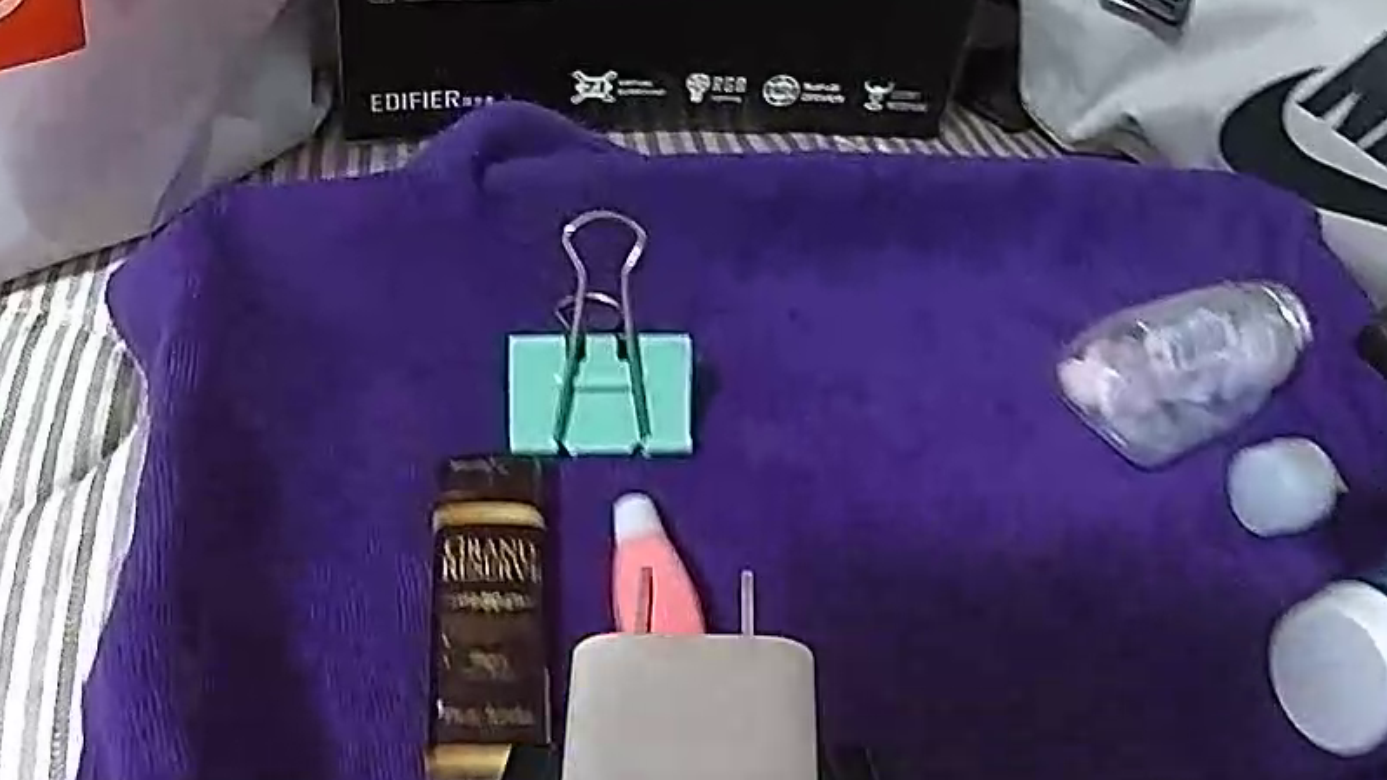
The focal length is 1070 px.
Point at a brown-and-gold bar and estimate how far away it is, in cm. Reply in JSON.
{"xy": [489, 638], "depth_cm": 19.8}
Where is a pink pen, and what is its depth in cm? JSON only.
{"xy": [655, 577], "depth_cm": 20.9}
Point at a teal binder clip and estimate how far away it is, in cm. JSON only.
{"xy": [603, 394], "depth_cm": 23.6}
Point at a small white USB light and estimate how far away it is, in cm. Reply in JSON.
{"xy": [1286, 490], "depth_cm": 23.8}
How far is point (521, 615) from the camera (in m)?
0.20
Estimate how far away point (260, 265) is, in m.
0.23
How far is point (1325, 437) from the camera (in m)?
0.28
